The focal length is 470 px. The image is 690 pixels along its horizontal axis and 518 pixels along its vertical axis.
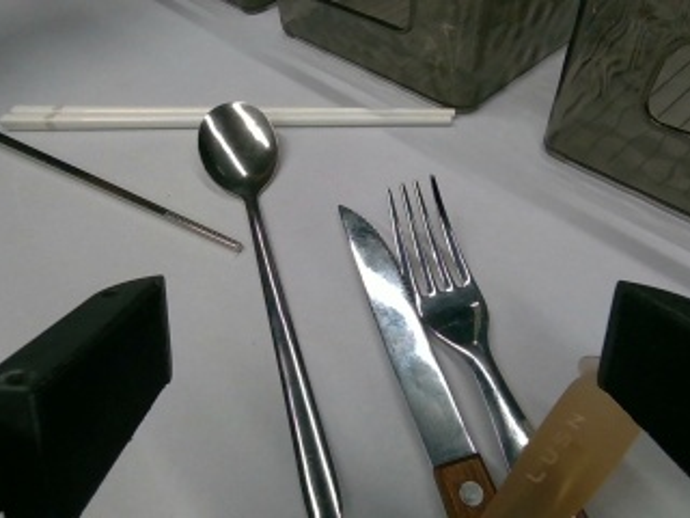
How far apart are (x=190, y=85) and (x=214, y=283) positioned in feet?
0.501

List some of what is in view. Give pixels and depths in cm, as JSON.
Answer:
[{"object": "spoon", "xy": [238, 139], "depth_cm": 21.2}, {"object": "fork", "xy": [440, 268], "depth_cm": 17.1}, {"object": "metal chopstick", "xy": [85, 175], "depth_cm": 22.5}, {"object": "wood-handled knife", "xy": [397, 324], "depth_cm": 15.7}, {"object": "beige translucent handle", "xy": [555, 454], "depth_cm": 10.8}]

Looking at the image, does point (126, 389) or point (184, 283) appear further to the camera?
point (184, 283)

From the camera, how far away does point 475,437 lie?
134mm

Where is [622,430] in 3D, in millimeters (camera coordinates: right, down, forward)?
(64, 40, 110)

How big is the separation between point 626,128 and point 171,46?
273mm

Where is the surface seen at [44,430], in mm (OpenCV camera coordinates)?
(-36, 20, 54)

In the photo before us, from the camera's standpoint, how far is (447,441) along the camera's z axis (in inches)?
5.13

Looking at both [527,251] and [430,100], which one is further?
[430,100]

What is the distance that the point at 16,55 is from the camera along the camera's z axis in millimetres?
325

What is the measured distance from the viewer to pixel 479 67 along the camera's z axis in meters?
0.215

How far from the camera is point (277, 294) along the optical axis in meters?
0.170

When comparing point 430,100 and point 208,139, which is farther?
point 430,100

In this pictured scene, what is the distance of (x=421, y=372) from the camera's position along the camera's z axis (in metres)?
0.145

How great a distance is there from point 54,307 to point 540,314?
0.583 ft

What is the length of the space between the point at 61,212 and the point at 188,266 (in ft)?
0.257

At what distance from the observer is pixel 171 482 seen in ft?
0.436

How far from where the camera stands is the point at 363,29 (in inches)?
9.59
